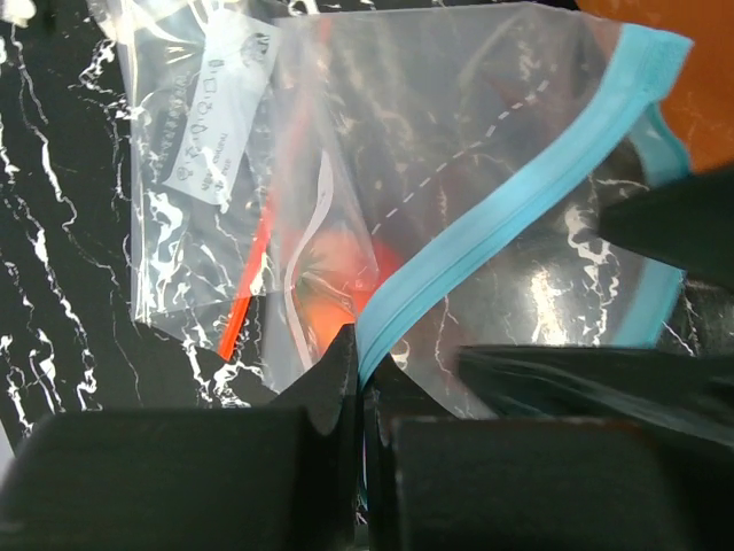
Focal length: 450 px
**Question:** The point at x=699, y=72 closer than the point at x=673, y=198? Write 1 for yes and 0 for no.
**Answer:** 0

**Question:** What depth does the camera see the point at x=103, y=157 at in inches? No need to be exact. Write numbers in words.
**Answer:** Fourteen inches.

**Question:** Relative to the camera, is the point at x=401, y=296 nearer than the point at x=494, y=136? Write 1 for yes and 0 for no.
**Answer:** 1

